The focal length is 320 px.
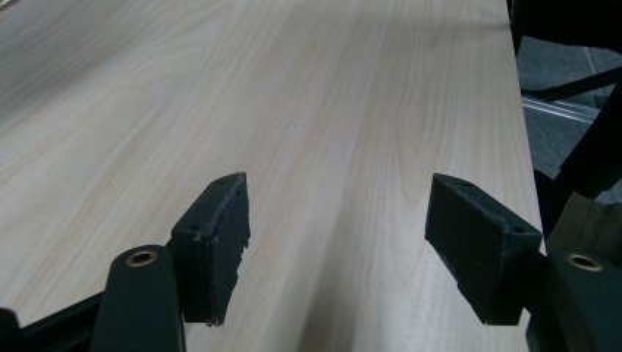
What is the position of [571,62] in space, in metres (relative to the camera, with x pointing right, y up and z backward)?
(1.176, 0.516, -1.428)

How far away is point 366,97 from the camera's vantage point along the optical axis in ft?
0.701

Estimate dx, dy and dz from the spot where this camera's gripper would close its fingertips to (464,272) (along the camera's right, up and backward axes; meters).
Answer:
(0.030, -0.018, 0.031)

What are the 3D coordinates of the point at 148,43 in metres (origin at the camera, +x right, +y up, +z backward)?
(-0.117, 0.096, -0.228)

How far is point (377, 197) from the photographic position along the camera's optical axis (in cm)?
17.0

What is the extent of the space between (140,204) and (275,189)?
66 millimetres

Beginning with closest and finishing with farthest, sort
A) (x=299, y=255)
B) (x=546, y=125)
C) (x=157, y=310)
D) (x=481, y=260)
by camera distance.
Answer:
(x=157, y=310)
(x=481, y=260)
(x=299, y=255)
(x=546, y=125)

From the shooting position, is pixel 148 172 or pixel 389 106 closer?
pixel 148 172

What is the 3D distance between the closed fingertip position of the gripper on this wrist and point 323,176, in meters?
0.061

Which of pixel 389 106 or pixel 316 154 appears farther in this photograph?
pixel 389 106

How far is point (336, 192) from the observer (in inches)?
6.65

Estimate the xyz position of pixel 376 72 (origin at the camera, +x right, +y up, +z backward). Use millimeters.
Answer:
(47, 75, -230)

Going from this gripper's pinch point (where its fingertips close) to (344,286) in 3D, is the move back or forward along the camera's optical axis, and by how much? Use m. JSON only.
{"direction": "forward", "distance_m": 0.028}

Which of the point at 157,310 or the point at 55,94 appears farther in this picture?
the point at 55,94

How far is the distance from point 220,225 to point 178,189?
99 millimetres

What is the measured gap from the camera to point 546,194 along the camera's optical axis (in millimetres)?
309

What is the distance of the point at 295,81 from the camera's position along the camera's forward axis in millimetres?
217

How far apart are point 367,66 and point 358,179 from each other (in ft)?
0.333

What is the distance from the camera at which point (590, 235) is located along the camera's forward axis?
0.925 feet

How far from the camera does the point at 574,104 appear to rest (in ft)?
4.157

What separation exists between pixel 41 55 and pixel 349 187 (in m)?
0.222

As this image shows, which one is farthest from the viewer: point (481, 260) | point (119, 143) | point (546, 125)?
point (546, 125)

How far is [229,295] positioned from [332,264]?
0.239 feet

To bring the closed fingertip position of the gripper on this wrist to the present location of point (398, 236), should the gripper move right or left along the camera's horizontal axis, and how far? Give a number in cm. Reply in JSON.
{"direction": "right", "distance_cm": 3.3}

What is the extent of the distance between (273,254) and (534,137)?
51.80 inches

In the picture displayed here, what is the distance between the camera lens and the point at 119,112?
18.8cm

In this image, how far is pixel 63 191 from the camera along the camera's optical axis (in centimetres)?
15.6
